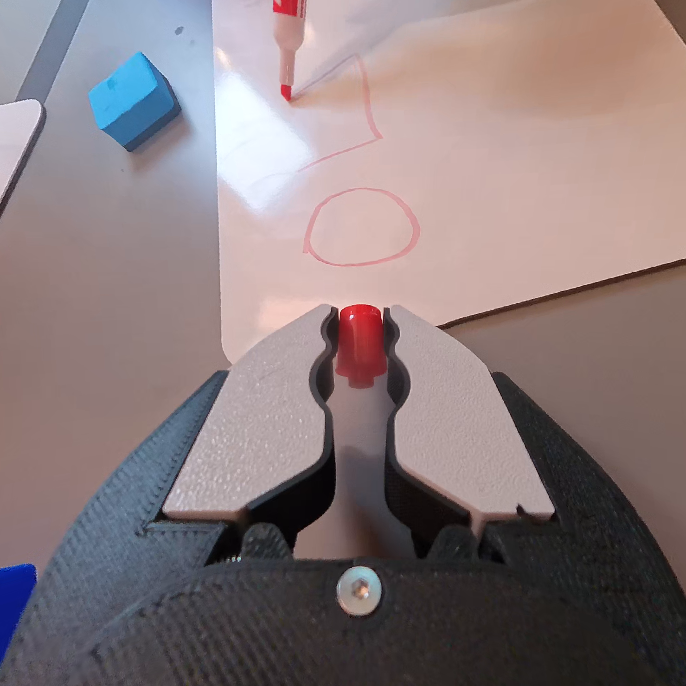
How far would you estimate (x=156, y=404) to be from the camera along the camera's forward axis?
19.8cm

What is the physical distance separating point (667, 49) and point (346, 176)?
0.487ft

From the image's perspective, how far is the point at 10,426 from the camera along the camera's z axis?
23.2 centimetres

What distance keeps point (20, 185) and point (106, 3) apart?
19.6cm

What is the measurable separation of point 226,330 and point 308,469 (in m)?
0.137

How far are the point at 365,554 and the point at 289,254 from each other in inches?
5.49

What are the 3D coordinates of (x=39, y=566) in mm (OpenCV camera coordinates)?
(-149, 110, 195)

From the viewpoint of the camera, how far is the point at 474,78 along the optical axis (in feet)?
0.596

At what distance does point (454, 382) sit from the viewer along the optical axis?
0.091 meters

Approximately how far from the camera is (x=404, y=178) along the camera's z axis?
18.0cm

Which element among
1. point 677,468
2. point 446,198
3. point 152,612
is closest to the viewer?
point 152,612

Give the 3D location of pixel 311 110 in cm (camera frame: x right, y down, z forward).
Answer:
(-1.8, -13.5, 21.6)

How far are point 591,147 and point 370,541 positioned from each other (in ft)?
0.603

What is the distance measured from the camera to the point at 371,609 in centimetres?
5.1

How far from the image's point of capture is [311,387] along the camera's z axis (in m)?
0.091

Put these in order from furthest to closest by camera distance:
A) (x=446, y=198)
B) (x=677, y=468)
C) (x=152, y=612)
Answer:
1. (x=446, y=198)
2. (x=677, y=468)
3. (x=152, y=612)

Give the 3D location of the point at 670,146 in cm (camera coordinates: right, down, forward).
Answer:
(13.0, -7.7, 14.0)

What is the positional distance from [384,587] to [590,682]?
0.081 ft

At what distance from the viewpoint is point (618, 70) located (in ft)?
0.510

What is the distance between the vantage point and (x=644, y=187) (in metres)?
0.139

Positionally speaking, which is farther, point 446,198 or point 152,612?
point 446,198

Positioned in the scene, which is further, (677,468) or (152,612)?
(677,468)
